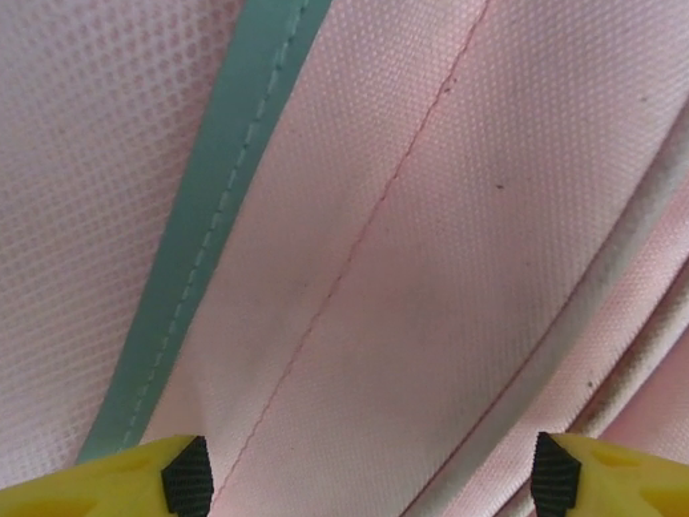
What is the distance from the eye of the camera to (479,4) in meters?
0.067

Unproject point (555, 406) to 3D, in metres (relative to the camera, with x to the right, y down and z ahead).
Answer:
(0.040, 0.028, 0.097)

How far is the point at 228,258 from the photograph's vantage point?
83 mm

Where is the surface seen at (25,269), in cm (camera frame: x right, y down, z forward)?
(-5.0, 0.2, 8.3)

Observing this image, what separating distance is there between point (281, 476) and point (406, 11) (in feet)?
0.271

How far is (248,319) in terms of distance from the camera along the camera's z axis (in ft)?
0.288

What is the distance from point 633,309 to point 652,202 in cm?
2.1

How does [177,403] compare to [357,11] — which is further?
[177,403]

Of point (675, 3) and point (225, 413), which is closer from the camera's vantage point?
point (675, 3)

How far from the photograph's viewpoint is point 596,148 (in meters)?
0.073

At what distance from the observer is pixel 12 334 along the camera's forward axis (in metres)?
0.087

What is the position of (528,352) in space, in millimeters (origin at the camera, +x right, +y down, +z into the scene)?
(31, 16, 88)

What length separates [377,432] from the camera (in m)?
0.094

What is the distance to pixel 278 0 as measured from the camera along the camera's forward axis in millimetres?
65

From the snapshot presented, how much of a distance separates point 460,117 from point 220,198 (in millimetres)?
37

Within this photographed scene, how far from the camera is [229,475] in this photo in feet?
0.330

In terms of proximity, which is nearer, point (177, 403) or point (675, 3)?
point (675, 3)

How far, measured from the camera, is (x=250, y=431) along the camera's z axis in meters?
0.097

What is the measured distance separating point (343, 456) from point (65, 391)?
2.00 inches

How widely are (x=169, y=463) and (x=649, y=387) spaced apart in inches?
3.40
